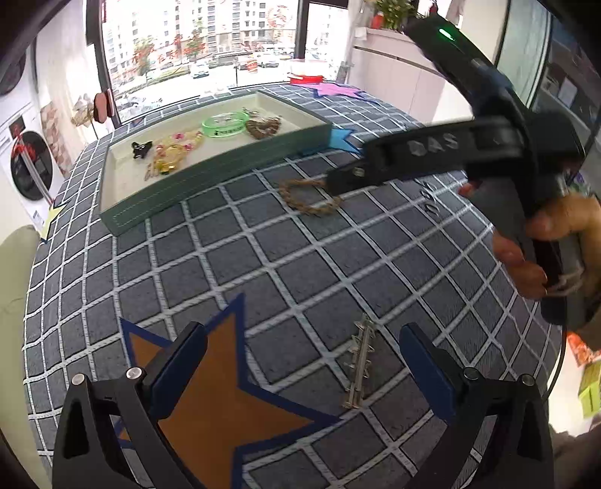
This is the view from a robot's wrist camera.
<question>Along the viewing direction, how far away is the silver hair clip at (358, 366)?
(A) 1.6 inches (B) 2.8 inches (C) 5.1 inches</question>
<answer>C</answer>
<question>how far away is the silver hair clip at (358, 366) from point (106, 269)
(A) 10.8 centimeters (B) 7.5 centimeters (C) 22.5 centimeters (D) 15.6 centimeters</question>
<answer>C</answer>
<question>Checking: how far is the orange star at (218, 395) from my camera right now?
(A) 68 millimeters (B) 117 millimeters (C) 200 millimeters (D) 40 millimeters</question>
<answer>B</answer>
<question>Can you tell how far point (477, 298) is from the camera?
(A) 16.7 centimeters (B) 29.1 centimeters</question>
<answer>A</answer>
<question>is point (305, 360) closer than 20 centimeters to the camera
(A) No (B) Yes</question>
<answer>B</answer>
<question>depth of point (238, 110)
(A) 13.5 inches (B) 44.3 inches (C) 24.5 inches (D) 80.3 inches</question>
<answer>A</answer>
